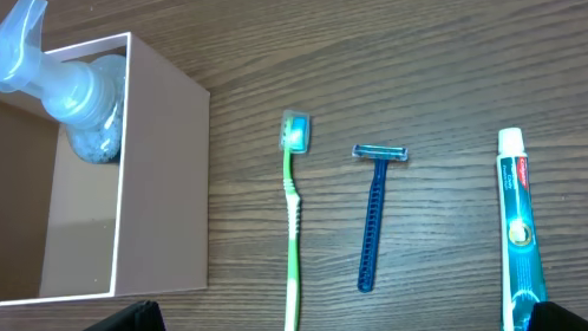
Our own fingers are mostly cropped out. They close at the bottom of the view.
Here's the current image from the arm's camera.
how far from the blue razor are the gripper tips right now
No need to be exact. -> Roughly 22 cm.
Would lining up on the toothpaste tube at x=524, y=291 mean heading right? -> yes
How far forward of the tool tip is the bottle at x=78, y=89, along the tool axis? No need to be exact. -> Around 17 cm forward.
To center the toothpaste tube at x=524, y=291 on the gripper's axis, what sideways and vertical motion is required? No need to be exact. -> Shift 13 cm to the right and 10 cm down.
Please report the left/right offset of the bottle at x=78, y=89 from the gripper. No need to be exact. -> Maybe 17 cm to the left.
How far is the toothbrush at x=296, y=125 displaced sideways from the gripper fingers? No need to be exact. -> Estimate: 4 cm to the left.
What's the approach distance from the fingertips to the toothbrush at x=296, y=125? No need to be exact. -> Approx. 25 cm.
